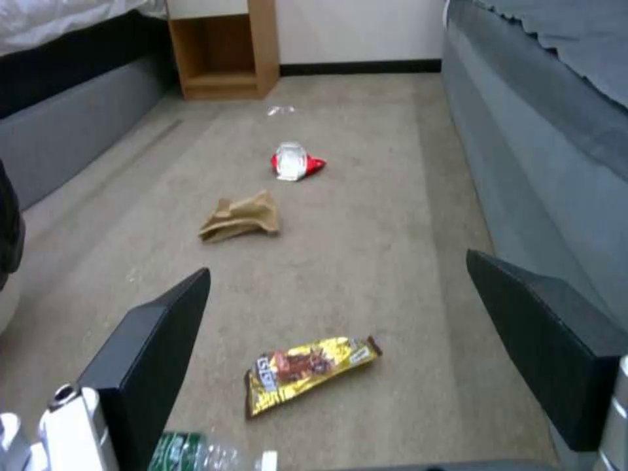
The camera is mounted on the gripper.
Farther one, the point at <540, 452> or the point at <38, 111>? The point at <38, 111>, by depth.
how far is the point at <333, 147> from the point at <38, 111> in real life Straight line: 34.5 in.
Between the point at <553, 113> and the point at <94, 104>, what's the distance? The distance is about 51.5 in.
